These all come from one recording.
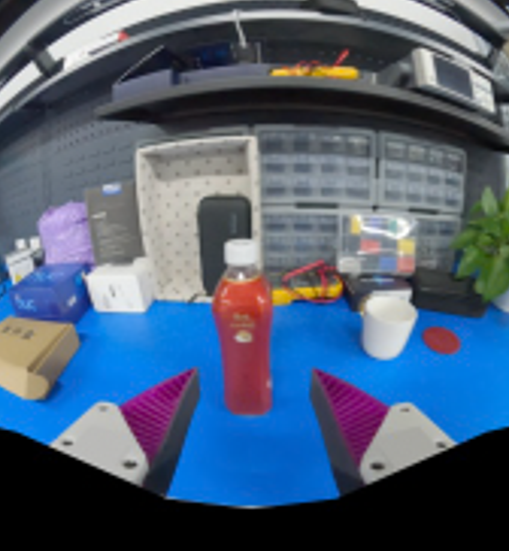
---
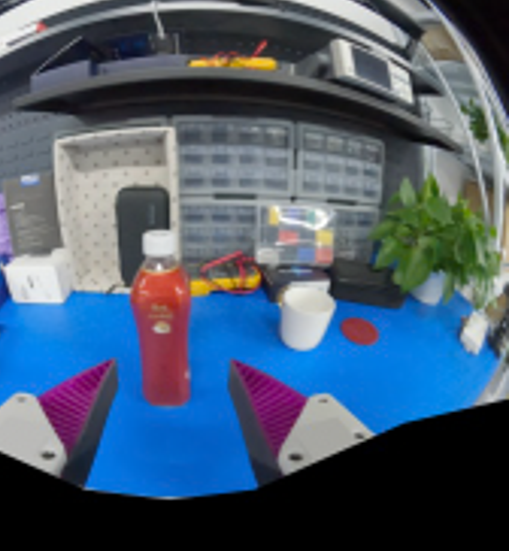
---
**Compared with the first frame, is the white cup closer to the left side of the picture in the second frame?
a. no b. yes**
b

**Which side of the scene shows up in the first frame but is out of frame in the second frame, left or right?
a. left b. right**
a

